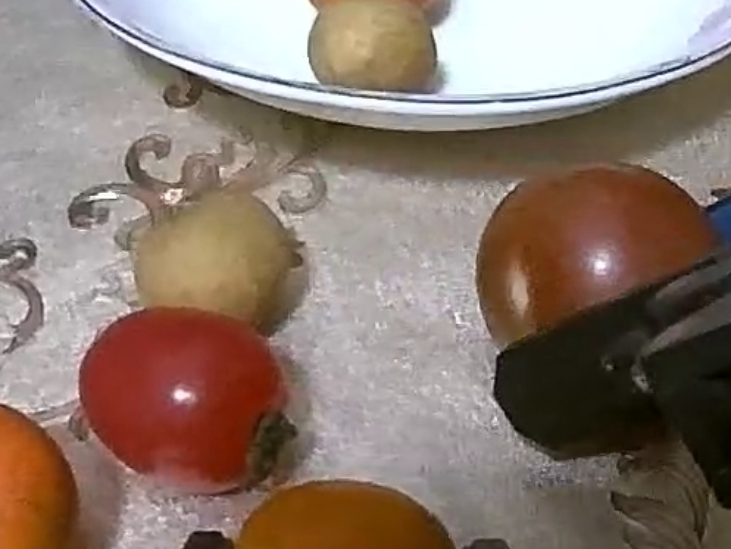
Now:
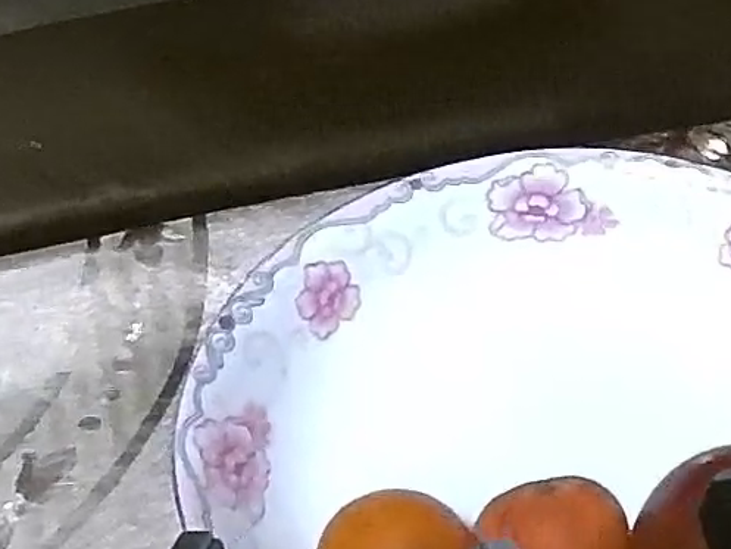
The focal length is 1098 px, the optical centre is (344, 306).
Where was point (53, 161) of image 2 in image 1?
out of view
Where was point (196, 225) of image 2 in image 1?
out of view
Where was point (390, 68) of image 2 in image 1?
out of view
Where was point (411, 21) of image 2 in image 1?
out of view
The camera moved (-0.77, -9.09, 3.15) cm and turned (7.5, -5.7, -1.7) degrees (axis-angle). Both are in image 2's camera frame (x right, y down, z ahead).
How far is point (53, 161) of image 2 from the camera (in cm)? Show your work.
Same point in image 1: out of view, so can't triangulate
Depth ≈ 29.6 cm
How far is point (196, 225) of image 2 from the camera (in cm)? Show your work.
Same point in image 1: out of view, so can't triangulate
Depth ≈ 31.1 cm
